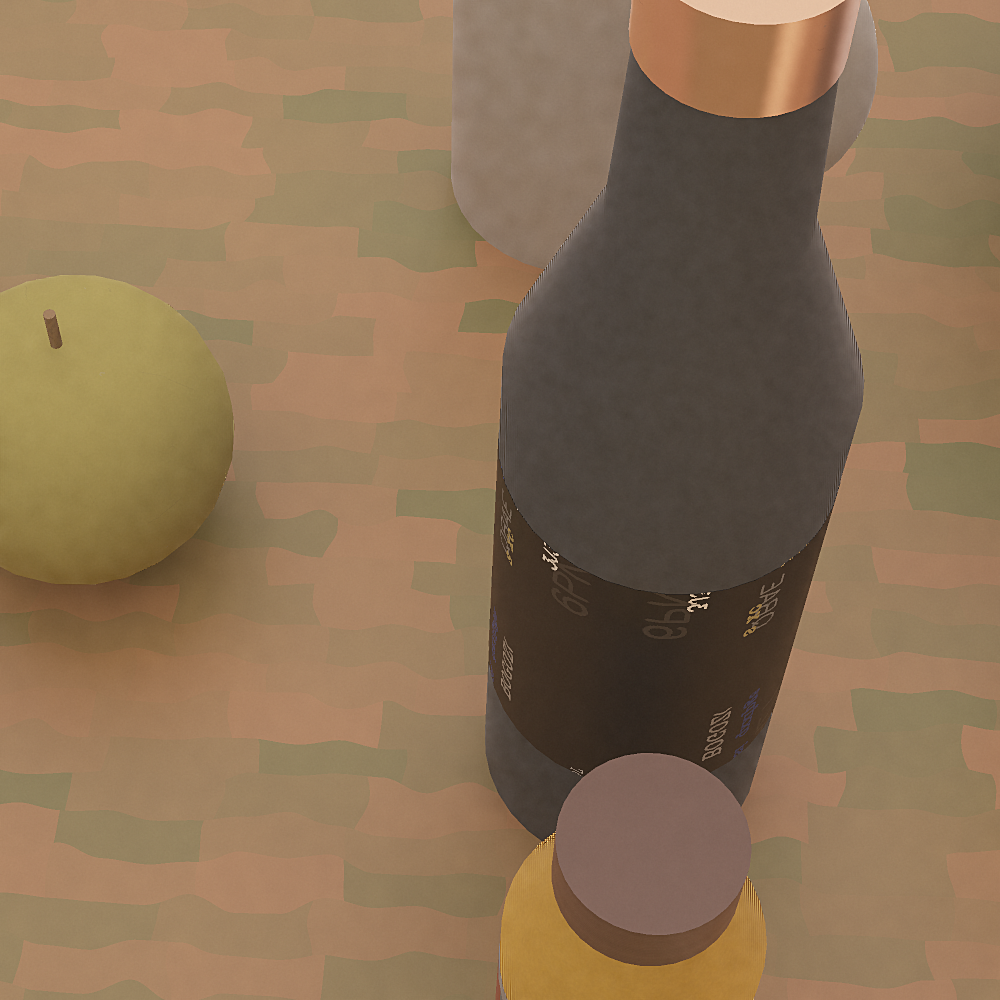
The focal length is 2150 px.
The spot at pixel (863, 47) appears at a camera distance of 48 centimeters.
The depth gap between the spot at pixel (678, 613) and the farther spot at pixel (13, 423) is 8 centimeters.
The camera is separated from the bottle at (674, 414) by 33 centimeters.
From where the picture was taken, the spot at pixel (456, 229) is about 55 centimeters away.
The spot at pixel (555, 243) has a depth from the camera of 53 centimeters.
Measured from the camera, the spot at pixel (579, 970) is 34 centimeters away.
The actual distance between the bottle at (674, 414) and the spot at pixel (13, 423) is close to 17 centimeters.
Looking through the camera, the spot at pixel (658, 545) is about 35 centimeters away.
